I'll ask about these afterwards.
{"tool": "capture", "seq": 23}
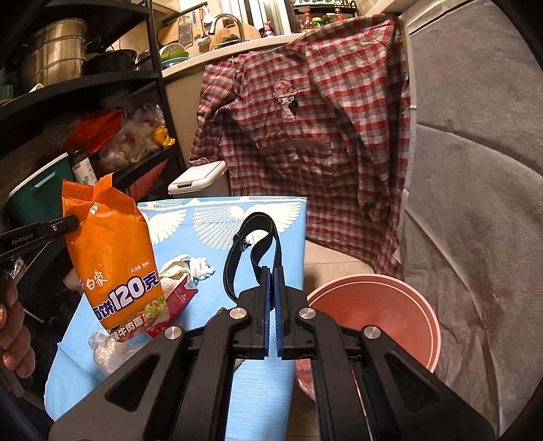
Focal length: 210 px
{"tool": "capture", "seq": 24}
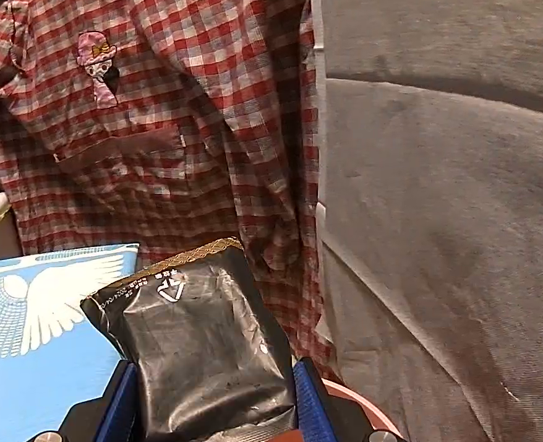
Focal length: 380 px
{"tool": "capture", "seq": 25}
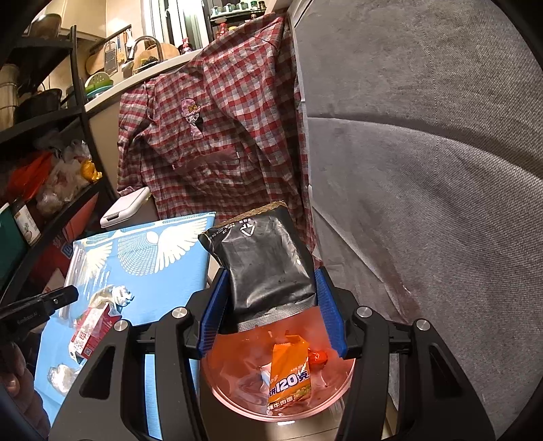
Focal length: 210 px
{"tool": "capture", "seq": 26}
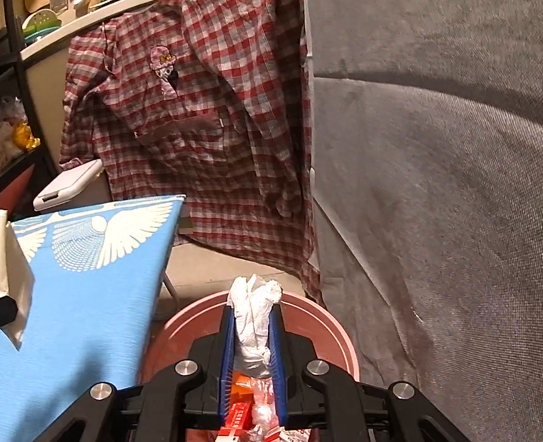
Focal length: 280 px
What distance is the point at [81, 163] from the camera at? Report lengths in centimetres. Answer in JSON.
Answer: {"result_cm": 75.3}
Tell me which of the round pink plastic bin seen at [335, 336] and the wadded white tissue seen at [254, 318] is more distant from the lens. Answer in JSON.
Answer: {"result": "round pink plastic bin"}
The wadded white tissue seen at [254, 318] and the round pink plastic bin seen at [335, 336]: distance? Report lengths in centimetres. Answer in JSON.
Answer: {"result_cm": 23.4}
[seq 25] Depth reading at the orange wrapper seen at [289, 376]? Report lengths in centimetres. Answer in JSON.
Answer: {"result_cm": 31.0}
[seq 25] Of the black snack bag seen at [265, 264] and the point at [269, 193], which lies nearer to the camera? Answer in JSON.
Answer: {"result": "black snack bag seen at [265, 264]"}
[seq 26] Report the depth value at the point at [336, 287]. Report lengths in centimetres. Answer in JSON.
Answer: {"result_cm": 38.0}
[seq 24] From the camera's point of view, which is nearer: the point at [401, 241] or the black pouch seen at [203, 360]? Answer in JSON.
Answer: {"result": "black pouch seen at [203, 360]"}
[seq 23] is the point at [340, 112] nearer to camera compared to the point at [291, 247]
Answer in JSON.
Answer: {"result": false}
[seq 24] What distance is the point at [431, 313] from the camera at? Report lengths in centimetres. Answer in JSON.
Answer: {"result_cm": 26.4}
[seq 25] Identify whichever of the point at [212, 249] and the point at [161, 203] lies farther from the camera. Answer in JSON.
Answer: {"result": "point at [161, 203]"}
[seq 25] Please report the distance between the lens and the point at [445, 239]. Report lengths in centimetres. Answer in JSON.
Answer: {"result_cm": 11.0}
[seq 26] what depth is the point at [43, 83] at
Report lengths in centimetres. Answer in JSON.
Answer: {"result_cm": 60.4}
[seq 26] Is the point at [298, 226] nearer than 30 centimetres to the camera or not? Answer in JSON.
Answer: {"result": false}
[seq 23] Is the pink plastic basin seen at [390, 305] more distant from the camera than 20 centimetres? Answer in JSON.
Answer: {"result": true}
